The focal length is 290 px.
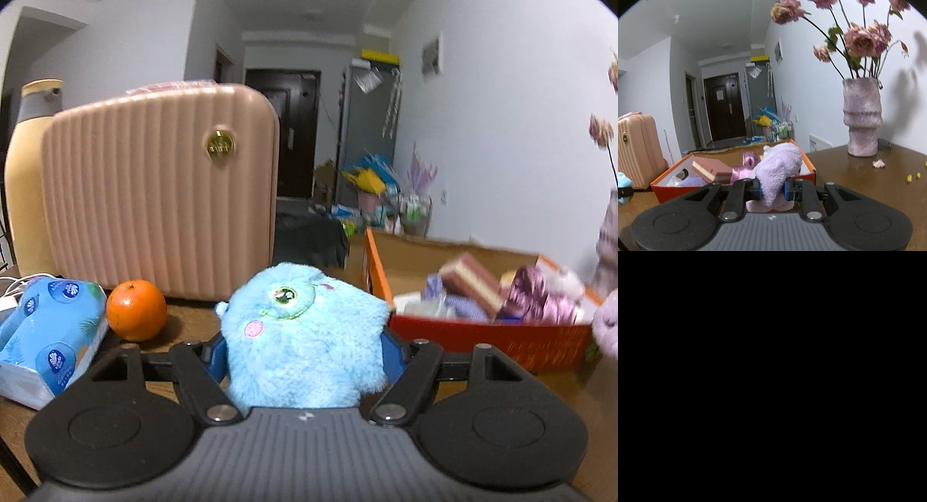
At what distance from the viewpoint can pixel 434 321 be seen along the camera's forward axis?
0.198 meters

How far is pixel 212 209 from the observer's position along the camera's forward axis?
0.262 metres

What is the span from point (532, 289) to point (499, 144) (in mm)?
1124

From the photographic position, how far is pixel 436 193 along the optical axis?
174.9cm

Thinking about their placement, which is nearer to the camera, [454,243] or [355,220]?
[454,243]

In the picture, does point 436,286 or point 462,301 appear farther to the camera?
point 436,286

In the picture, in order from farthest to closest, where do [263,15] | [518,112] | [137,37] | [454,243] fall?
[263,15]
[137,37]
[518,112]
[454,243]

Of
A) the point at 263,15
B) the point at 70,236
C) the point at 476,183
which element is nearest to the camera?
the point at 70,236

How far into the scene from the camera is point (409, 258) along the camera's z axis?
16.42 inches

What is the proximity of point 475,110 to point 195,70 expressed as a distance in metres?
2.398

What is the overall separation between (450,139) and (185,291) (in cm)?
176.3

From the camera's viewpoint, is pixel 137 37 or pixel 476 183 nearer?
pixel 476 183

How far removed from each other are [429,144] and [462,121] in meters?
0.500

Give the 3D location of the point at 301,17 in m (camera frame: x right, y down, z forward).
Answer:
(-0.090, -3.153, 2.806)

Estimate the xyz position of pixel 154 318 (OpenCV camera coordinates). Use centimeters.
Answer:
(-14.2, 5.7, 23.8)

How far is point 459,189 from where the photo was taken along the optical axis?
1.439 metres

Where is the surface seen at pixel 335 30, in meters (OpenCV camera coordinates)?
(0.397, -3.249, 3.157)

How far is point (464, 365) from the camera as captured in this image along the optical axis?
3.39 inches

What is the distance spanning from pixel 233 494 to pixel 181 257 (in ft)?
0.903

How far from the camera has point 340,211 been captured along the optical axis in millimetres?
2718

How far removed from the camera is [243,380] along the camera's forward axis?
4.22 inches

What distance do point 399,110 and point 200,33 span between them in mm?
2113

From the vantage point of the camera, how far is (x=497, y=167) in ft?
3.514
